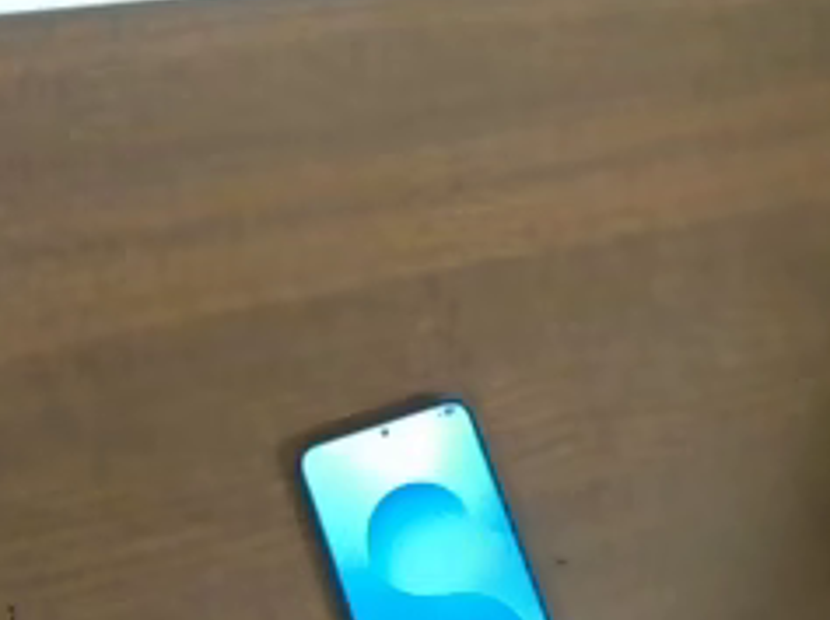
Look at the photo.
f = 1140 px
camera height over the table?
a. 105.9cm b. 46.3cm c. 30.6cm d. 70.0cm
b. 46.3cm
